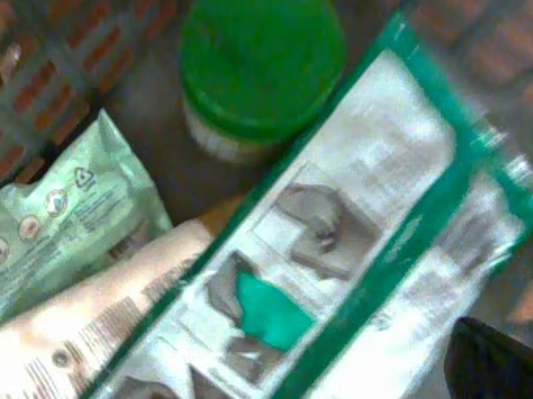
Suppose something hits the packet at (49, 232) on the side opposite the green-lidded jar. Does the packet at (49, 232) move right or left in the image?
right
When the packet at (49, 232) and the green-lidded jar are slid together sideways, which edge of the green-lidded jar makes contact, left or right?
left
